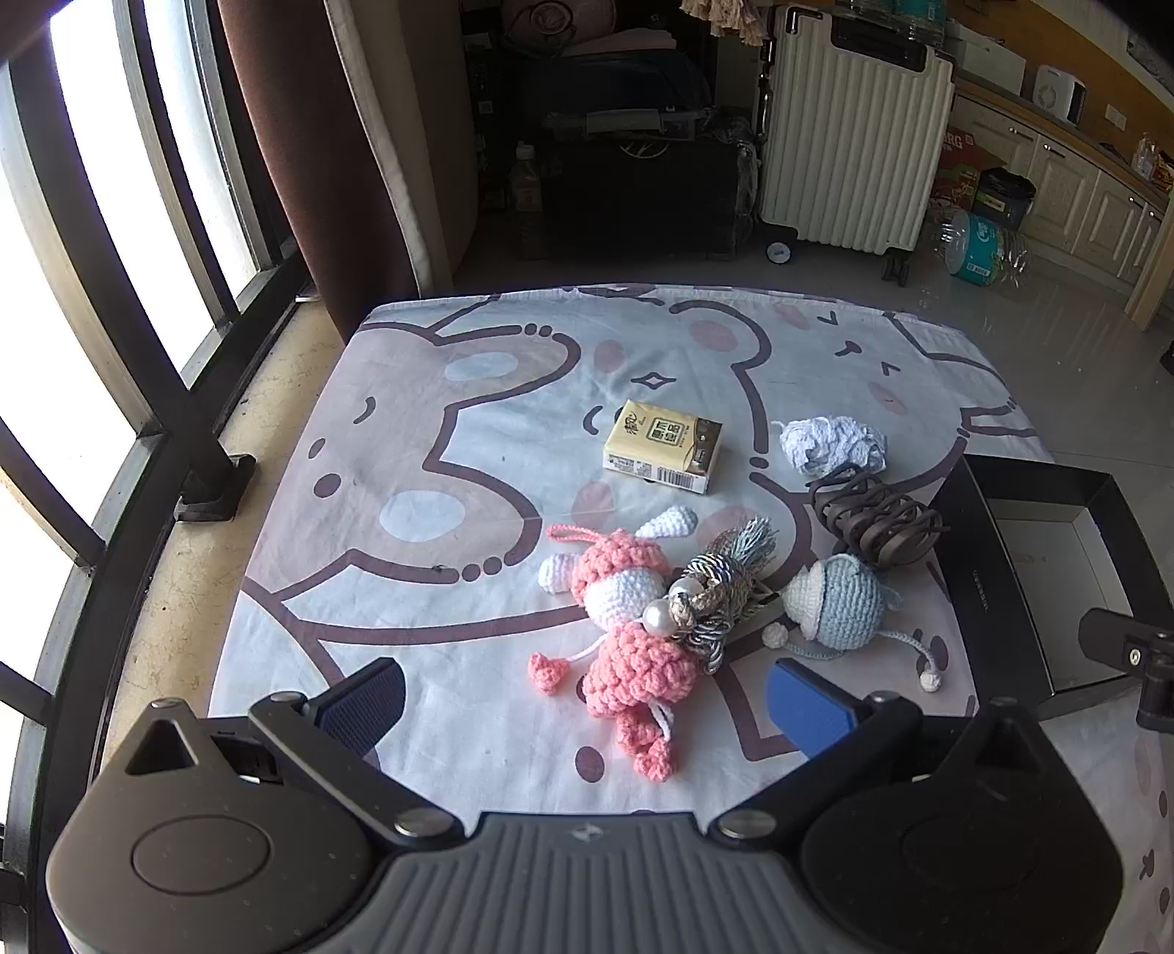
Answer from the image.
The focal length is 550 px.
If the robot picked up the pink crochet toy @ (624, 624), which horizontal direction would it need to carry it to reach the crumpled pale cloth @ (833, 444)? right
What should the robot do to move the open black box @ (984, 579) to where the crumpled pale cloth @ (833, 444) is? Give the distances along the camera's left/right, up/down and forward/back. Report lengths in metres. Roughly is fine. 0.08 metres left / 0.09 metres up / 0.07 metres forward
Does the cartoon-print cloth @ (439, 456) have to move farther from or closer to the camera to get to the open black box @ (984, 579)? closer
